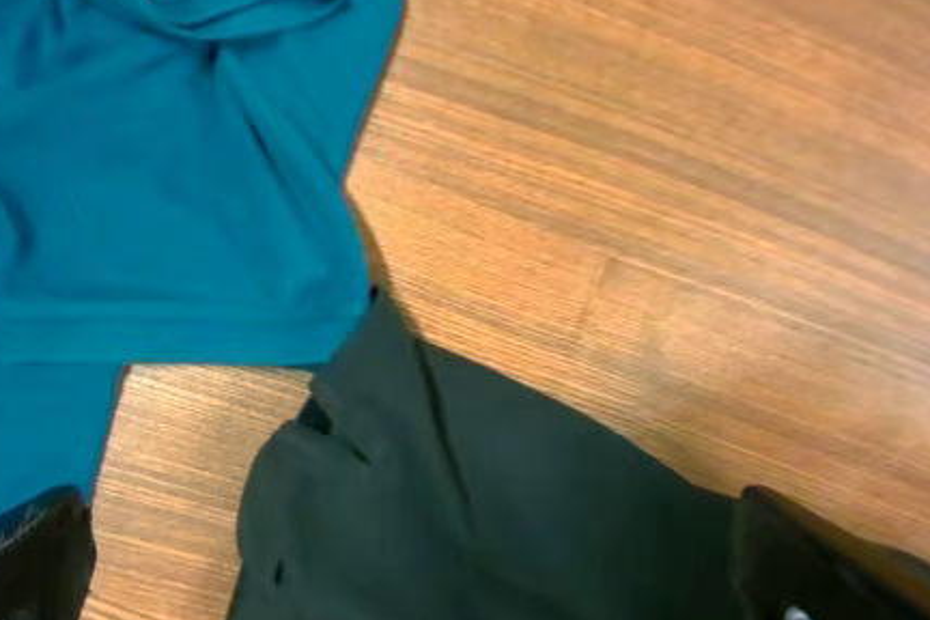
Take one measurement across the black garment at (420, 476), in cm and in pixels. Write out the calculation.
Physical size ≈ 19.8 cm
Endpoints: (250, 476), (679, 476)
Apparent size = 679 - 250 = 429 px
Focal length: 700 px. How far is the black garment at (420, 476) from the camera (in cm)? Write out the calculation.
Depth = focal length * physical size / apparent size = 700 * 19.8 / 429 = 32.3 cm
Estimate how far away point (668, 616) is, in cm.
32.5
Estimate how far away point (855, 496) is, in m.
0.342
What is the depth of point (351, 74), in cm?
30.8
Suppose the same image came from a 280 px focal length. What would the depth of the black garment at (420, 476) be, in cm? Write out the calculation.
Depth = focal length * physical size / apparent size = 280 * 19.8 / 429 = 12.9 cm
